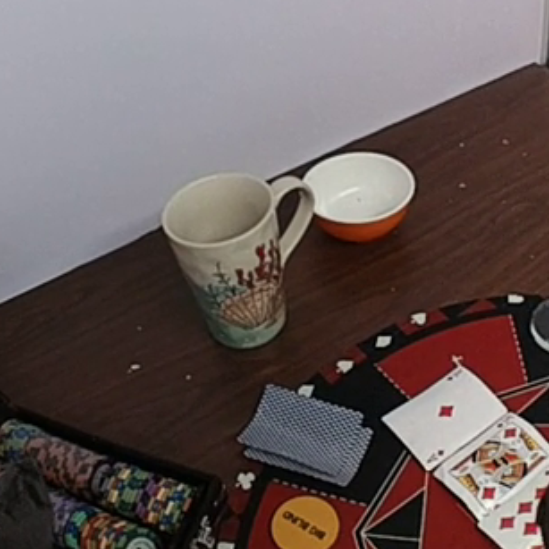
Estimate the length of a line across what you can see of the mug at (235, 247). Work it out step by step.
Real size ~ 15.3 cm
Endpoints: (228, 345), (241, 174)
Apparent size = sqrt((241 - 228)**2 + (345 - 174)**2) = 171 px
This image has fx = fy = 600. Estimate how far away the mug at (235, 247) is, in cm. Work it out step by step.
Distance = focal length * real size / apparent size = 600 * 15.3 / 171 = 53.7 cm
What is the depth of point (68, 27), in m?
0.542
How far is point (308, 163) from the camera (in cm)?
76.4
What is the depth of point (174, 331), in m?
0.561
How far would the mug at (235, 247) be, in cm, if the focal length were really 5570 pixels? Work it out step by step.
Distance = focal length * real size / apparent size = 5570 * 15.3 / 171 = 498.4 cm
